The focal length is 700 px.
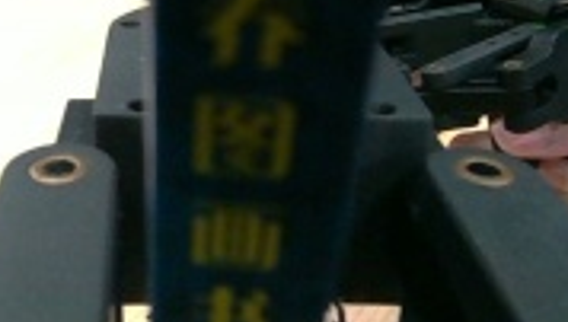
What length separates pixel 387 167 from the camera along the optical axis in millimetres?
86

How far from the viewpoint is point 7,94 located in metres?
0.458

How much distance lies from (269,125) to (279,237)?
0.038ft

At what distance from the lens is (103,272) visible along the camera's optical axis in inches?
2.41

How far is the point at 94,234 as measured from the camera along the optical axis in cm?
6.6

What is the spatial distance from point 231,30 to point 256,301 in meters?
0.028

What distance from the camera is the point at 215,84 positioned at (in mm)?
50

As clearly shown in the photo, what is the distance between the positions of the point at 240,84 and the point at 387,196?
4.2 cm

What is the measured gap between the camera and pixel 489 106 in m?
0.215

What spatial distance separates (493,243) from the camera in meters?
0.070

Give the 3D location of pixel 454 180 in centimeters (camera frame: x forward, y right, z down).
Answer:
(8.0, 1.8, 0.2)

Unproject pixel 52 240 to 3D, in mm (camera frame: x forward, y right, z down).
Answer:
(64, -22, 8)

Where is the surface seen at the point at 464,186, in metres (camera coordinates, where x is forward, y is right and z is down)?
(0.079, 0.019, 0.002)

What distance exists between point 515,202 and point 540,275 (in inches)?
0.51

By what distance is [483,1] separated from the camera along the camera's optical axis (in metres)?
0.280

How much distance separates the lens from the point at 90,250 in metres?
0.064
